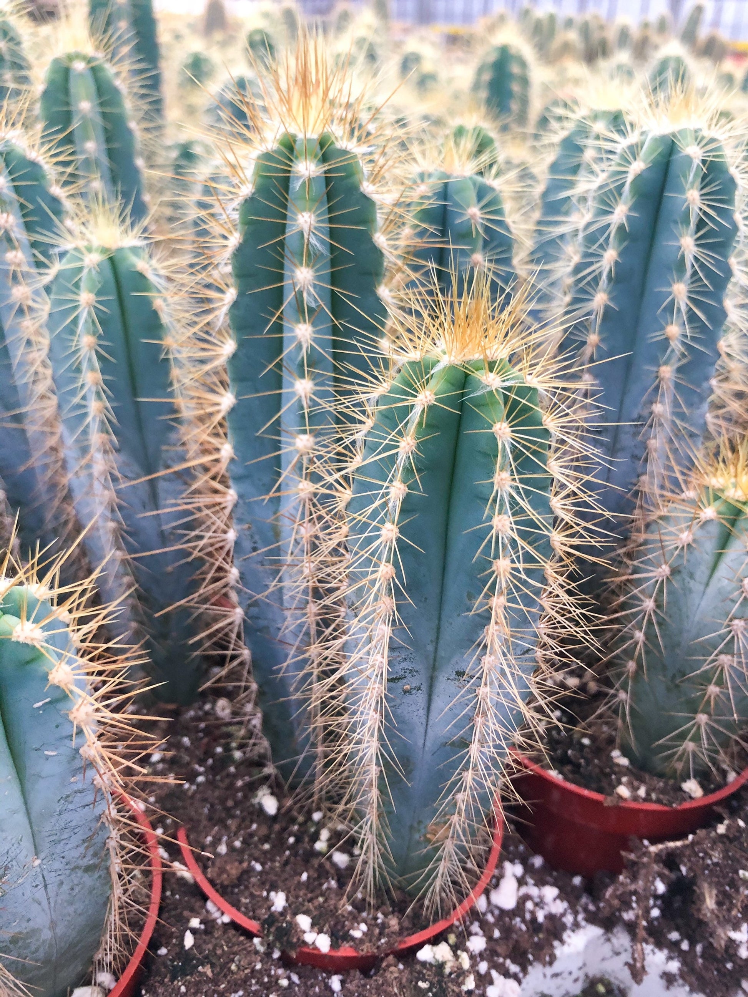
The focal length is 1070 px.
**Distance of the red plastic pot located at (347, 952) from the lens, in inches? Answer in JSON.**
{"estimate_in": 11.4}

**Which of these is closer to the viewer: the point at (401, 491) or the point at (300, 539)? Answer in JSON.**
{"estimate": "point at (401, 491)"}

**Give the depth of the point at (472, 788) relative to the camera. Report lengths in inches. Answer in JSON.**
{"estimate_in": 11.0}

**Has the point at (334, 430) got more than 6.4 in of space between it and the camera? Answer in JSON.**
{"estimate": true}

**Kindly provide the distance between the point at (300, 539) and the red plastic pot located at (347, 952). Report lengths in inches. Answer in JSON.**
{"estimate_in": 4.4}

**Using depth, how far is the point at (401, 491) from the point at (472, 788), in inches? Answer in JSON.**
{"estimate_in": 3.4}

